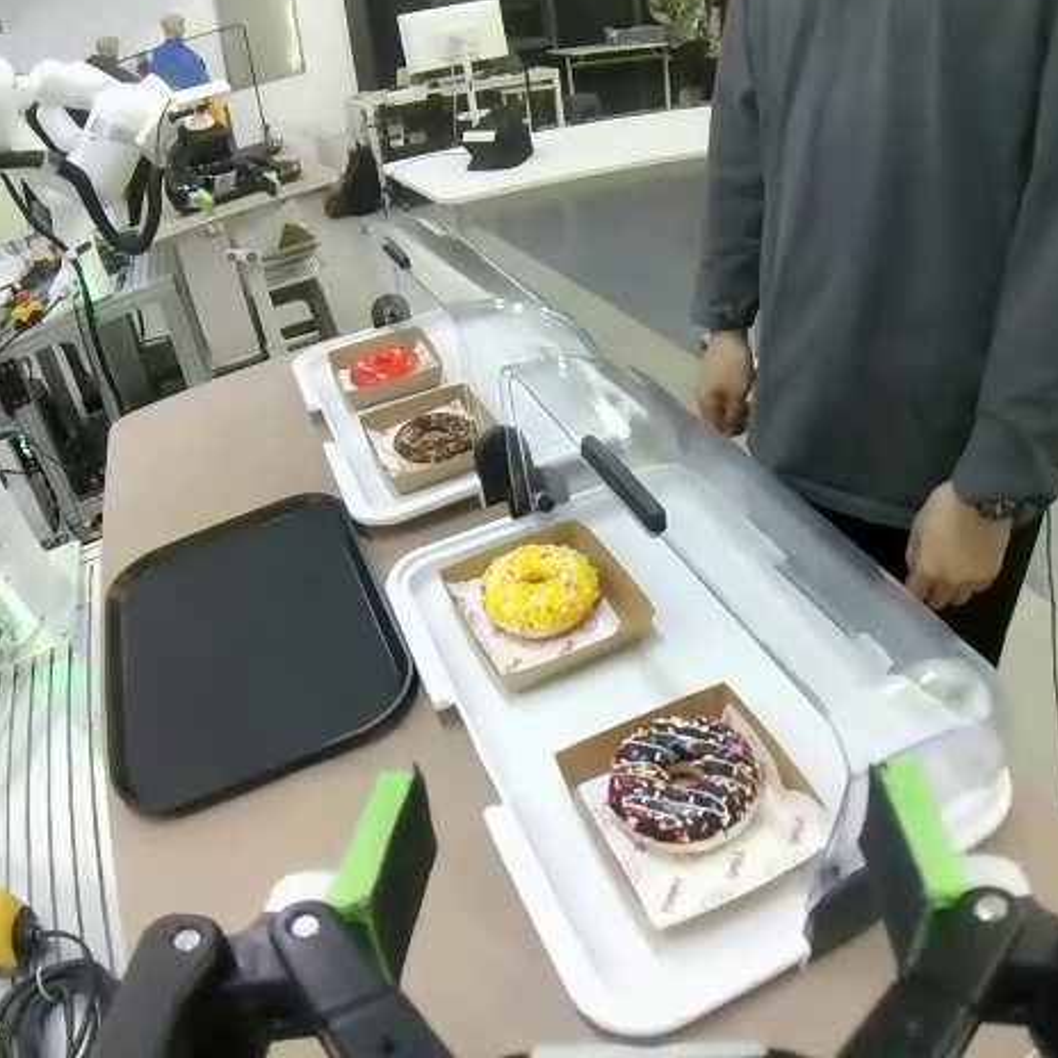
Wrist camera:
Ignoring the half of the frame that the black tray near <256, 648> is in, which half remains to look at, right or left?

Right

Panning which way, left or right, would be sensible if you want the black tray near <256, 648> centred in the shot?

Left

